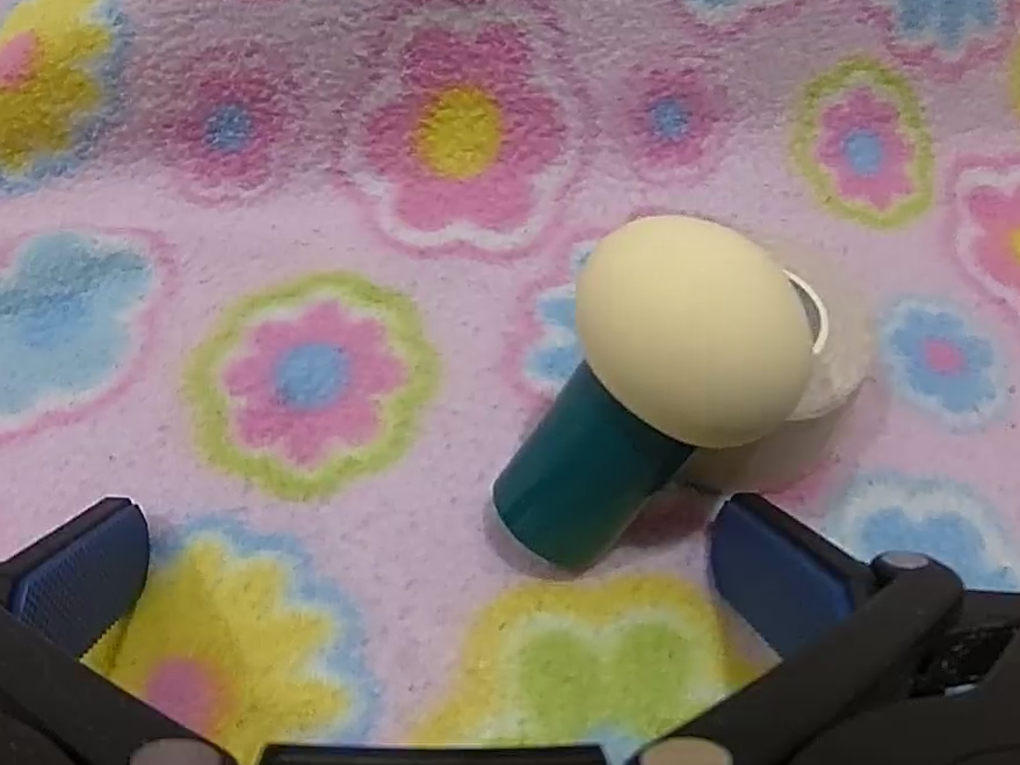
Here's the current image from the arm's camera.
After a pan to centre the beige tape roll @ (732,473) that stops halfway, on which side of centre does the beige tape roll @ (732,473) remain, left or right?
Right.
Drag the beige tape roll @ (732,473) horizontally toward the nearest side edge of the frame. Which of its sides is at the back, left or right?
Left.
